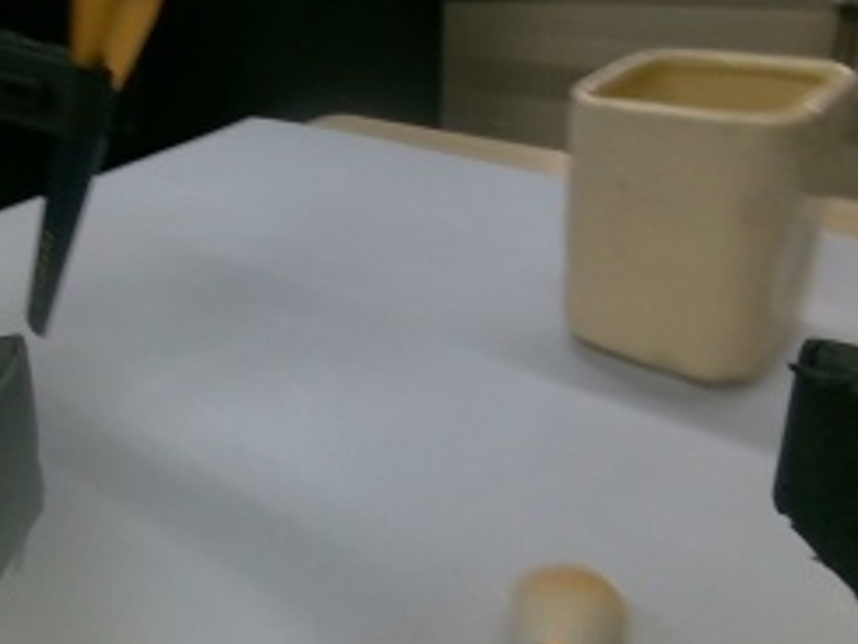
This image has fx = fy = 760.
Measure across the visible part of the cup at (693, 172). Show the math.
Real size ≈ 12.9 cm
Edge pixels: (648, 362), (722, 52)
Apparent size = √((722 - 648)² + (362 - 52)²) = 319 px
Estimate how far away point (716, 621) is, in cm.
20.9
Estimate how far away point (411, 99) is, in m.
1.460
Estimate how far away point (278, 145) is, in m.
0.623
